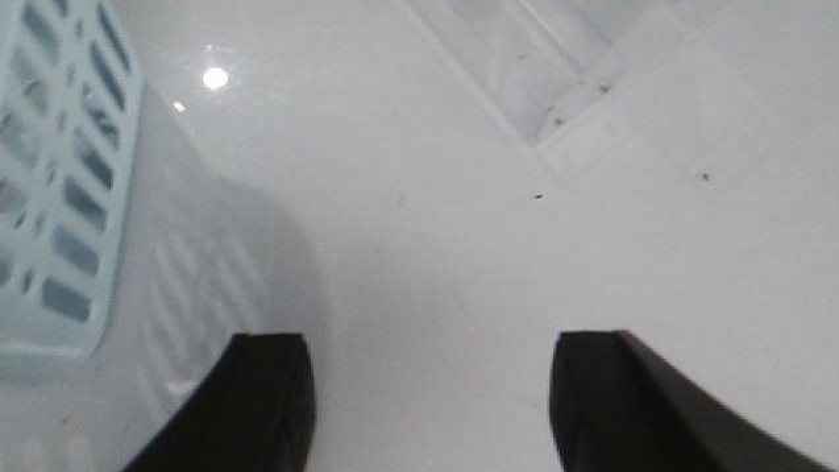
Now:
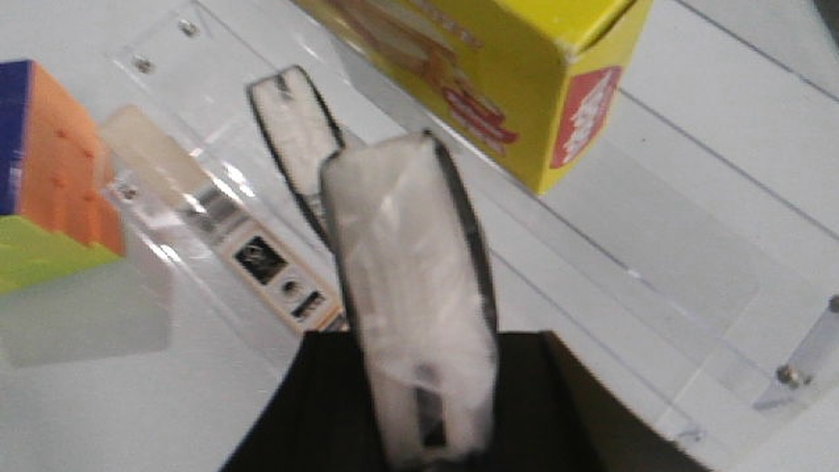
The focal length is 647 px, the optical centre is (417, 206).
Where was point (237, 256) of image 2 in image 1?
out of view
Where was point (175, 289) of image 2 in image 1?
out of view
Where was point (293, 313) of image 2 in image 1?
out of view
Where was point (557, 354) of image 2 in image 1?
on the gripper
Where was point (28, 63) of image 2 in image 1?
out of view
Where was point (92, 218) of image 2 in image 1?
out of view
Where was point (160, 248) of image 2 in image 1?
out of view
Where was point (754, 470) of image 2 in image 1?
[778, 75]
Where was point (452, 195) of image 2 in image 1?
moved
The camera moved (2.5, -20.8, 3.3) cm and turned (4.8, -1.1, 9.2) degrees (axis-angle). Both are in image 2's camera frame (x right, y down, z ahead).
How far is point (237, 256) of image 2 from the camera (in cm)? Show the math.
In image 1: out of view, so can't triangulate
Depth ≈ 29.6 cm
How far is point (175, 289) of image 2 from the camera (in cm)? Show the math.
In image 1: out of view, so can't triangulate
Depth ≈ 38.4 cm
